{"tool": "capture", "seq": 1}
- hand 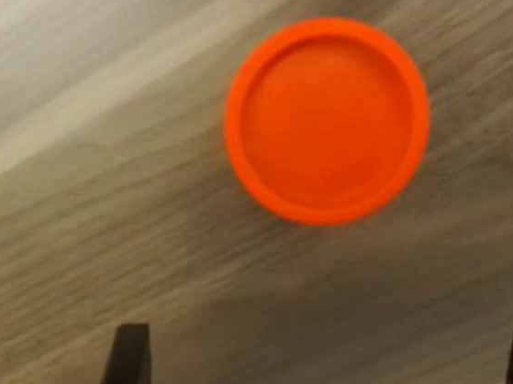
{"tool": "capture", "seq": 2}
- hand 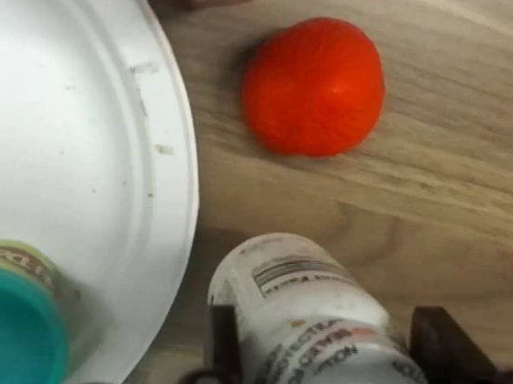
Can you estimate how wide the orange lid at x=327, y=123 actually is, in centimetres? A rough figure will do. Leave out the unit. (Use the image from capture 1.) 5
